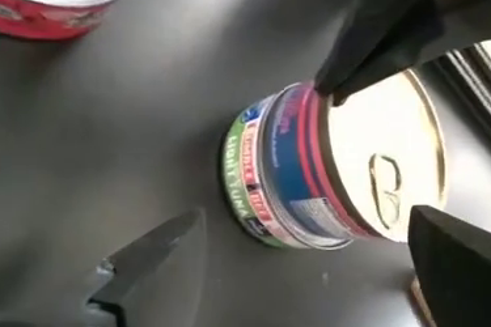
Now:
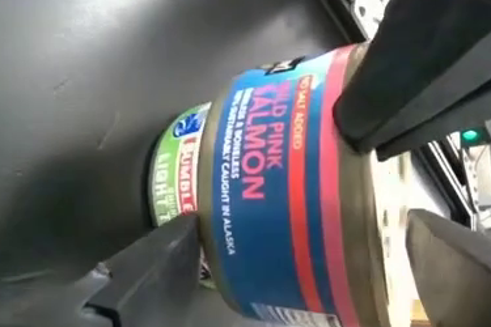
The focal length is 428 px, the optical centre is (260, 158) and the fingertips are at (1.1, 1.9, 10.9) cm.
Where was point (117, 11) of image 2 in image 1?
[198, 25]
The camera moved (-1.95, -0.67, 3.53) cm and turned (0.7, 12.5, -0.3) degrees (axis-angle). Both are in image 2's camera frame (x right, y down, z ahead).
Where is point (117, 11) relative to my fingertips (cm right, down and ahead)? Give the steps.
Same point in image 1: (198, 25)
Lens distortion: small, but there's too little parallax to triangulate reliably
Depth by eye ≈ 17.5 cm
Right of the camera = (x − centre x) × depth / focal length = (117 − 260) × 17.5 / 428 = -5.8 cm
Down from the camera = (y − centre y) × depth / focal length = (11 − 158) × 17.5 / 428 = -6.0 cm
From the fingertips = (right, down, depth) − fingertips = (-5.8, -6.0, 17.5) − (1.1, 1.9, 10.9) = (-6.9, -7.9, 6.6) cm
Would closing now pinch that exact spot? no
